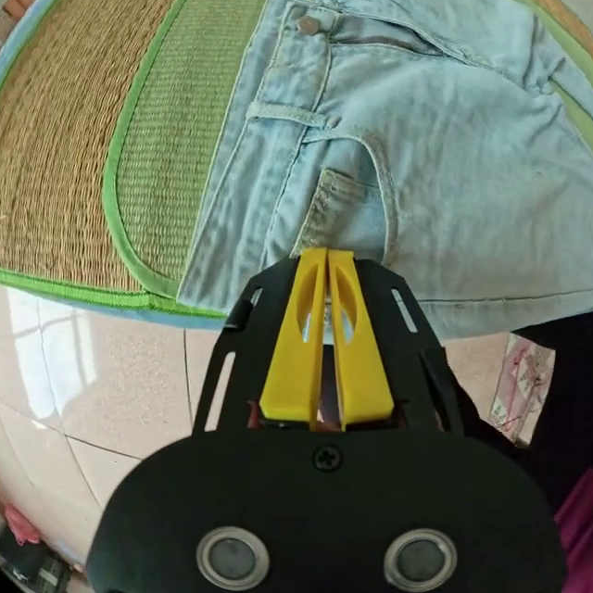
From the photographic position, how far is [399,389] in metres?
0.068

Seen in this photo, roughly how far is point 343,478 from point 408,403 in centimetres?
2.8

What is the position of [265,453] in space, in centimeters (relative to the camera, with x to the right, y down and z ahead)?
(-0.8, 3.5, 5.4)

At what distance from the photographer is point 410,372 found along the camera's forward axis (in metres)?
0.071

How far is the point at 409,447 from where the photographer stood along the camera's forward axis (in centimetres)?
5.1

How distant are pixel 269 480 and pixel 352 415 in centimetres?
2.7

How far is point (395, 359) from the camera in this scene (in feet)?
0.245

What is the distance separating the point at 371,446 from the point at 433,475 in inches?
0.63

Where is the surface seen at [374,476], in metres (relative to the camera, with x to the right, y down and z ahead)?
(0.015, 0.039, 0.048)

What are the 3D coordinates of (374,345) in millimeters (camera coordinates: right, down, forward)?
(24, 16, 79)

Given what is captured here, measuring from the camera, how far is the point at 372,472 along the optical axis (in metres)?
0.048

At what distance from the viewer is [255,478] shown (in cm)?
5.0

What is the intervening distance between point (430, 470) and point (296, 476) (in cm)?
2.9

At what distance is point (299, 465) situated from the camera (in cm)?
5.1

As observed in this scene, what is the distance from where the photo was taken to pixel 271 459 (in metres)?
0.053

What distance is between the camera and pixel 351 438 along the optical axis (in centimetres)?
5.4
